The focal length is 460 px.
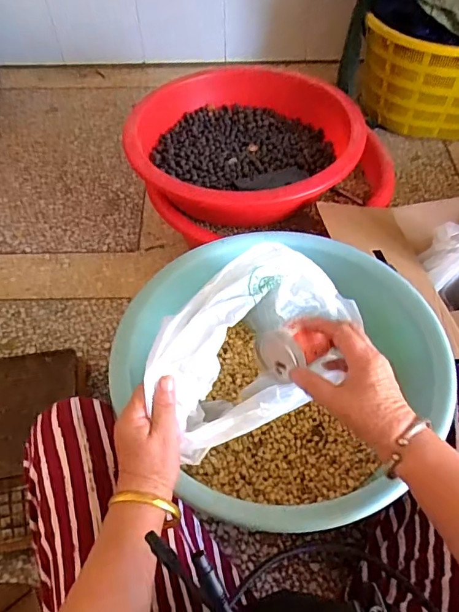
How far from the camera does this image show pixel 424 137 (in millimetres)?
1573

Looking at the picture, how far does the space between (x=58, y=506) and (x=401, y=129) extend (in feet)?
5.164

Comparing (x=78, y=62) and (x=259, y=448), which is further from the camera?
(x=78, y=62)

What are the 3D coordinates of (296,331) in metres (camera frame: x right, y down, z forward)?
(0.064, 0.024, 0.445)

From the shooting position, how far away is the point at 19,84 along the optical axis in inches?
67.61

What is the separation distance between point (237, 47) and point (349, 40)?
0.473 meters

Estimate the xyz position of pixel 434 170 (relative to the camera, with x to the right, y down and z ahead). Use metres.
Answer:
(0.663, -0.438, 1.501)

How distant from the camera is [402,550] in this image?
491 millimetres

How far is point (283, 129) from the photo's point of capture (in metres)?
1.136

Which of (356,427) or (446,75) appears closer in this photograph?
(356,427)

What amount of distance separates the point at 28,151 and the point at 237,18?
89.7cm

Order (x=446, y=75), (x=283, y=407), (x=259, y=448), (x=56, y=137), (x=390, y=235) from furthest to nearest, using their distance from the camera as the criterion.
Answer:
(x=56, y=137), (x=446, y=75), (x=390, y=235), (x=259, y=448), (x=283, y=407)

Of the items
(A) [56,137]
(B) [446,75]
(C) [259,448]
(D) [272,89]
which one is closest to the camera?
(C) [259,448]

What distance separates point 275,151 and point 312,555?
2.737 ft

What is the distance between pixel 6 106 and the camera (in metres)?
1.665

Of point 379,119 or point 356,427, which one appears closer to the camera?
point 356,427

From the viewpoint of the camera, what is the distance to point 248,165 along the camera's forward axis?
1032mm

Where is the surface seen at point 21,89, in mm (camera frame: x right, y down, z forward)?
(-770, -800, 1713)

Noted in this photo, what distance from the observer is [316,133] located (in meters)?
1.143

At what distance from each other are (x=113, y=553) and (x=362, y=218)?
2.593 ft

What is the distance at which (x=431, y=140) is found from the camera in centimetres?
156.9

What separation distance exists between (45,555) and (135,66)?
1.894 m

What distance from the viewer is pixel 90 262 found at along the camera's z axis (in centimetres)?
121.7
